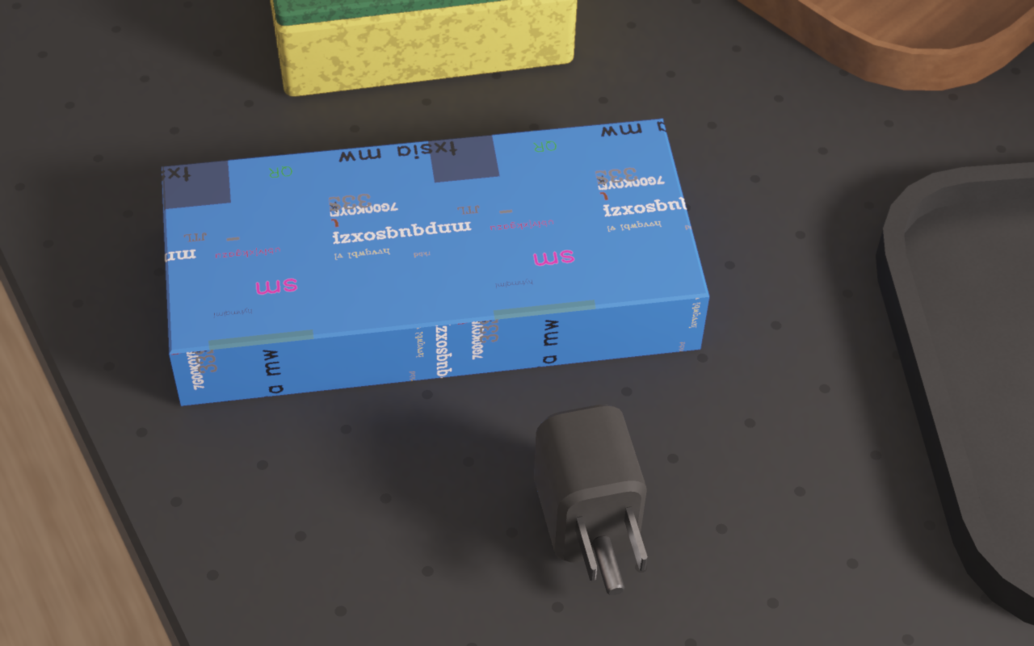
Give me the range from the camera to the box seen at (427, 261).
19.8 inches.
How far away does the charger seen at (590, 489) sit from the point where this was shot?
17.7 inches.
Determine the distance from point (386, 76) to the box seen at (427, 261).
3.7 inches.
what is distance of point (630, 180) to the camera
20.5 inches.
Compare the depth of point (277, 504) and point (984, 48); which is closer to the camera?
Point (277, 504).
How much distance separates the camera from point (386, 76)?
22.5 inches.
From the camera, how far is point (640, 341)?
20.1 inches.
Compute the norm of the vector from the charger seen at (590, 489) to point (277, 504).
3.5 inches.
